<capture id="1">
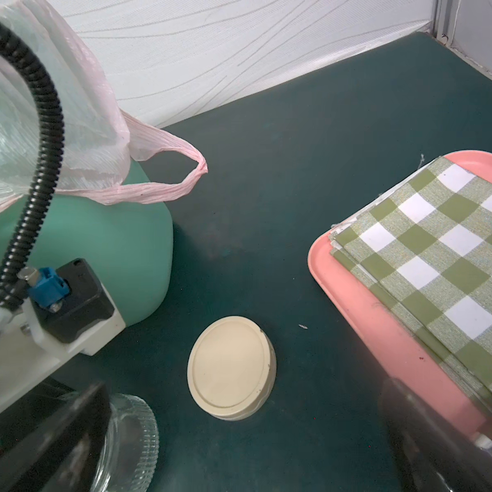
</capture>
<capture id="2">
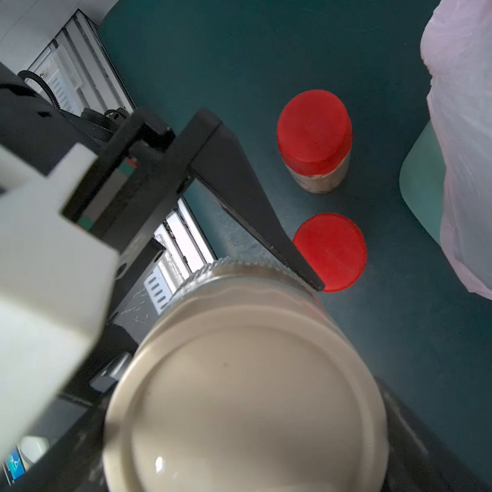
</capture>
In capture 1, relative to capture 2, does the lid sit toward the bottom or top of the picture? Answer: Bottom.
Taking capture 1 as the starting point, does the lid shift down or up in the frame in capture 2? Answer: Up.
